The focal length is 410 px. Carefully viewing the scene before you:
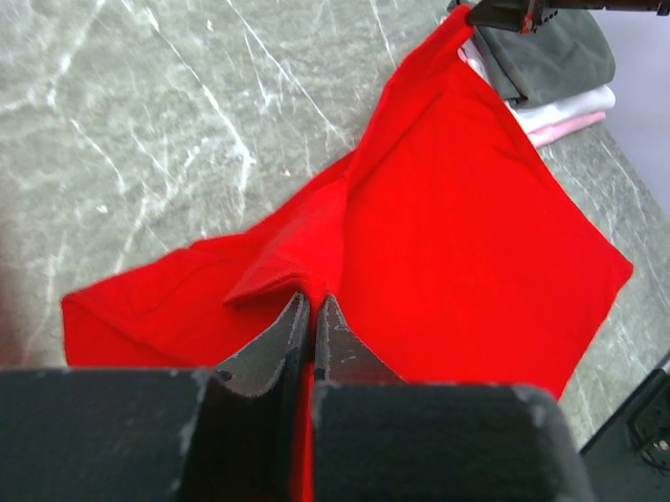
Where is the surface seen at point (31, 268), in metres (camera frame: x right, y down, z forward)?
(-0.237, 0.011, 0.318)

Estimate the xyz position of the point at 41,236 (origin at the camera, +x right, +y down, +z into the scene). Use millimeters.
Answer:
(-237, -14, 328)

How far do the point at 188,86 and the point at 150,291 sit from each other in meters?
0.228

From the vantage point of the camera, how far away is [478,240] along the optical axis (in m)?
0.496

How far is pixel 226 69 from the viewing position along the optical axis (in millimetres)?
452

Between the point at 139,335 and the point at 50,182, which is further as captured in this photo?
the point at 50,182

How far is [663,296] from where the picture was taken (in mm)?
601

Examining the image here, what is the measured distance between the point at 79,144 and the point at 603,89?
0.753m

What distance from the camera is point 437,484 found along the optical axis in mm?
28

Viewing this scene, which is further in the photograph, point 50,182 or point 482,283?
point 482,283

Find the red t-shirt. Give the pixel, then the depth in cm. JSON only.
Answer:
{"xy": [461, 209], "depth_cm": 50.1}

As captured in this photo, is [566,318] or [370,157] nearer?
[370,157]

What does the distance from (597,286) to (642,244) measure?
0.523 ft

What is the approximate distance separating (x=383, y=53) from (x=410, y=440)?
0.603 metres

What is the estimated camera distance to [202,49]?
45.0cm

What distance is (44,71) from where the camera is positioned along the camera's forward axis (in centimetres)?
37.6

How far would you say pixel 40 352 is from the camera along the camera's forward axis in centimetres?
30.1

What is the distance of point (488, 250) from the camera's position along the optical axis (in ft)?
1.626
